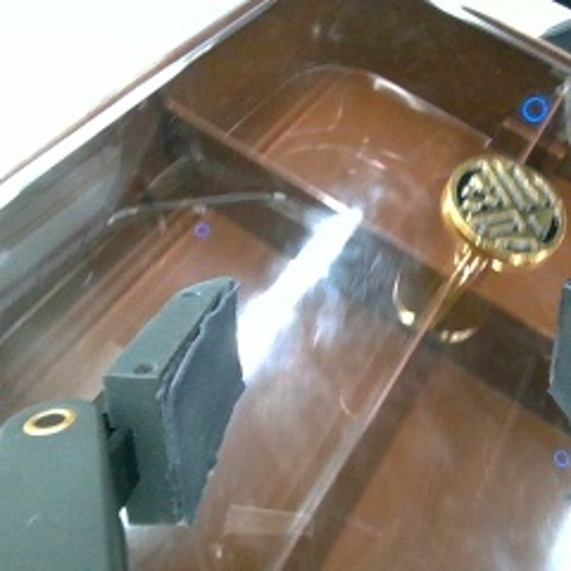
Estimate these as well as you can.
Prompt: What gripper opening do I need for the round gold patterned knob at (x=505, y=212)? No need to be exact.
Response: 32 millimetres

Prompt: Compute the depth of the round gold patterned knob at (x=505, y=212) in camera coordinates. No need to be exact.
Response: 131 millimetres

